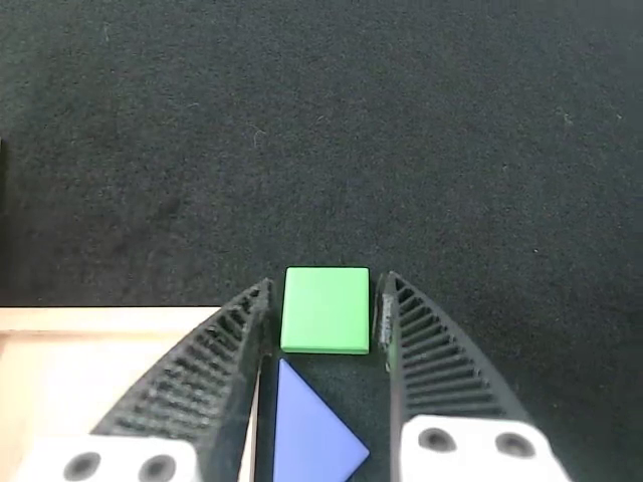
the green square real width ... 3.5 cm
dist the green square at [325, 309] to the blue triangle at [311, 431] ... 4.6 cm
